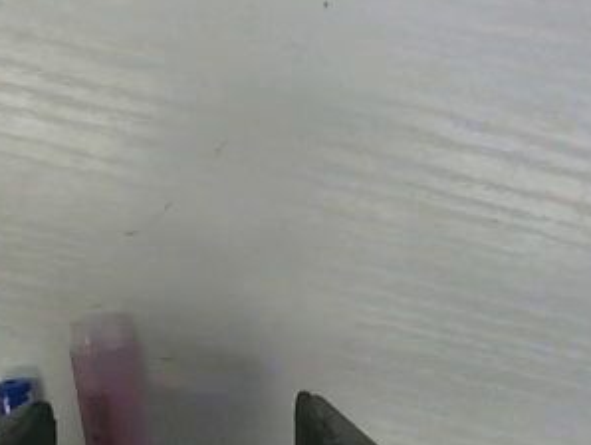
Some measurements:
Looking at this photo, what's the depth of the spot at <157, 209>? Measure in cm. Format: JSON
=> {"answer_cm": 16.0}
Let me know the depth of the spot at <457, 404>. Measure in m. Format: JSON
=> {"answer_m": 0.171}
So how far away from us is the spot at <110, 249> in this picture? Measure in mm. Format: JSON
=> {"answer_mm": 160}
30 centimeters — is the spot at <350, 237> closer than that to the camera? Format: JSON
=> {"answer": true}
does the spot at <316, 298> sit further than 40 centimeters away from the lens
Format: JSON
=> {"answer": false}
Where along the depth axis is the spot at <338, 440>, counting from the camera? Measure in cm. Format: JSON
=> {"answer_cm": 11.5}
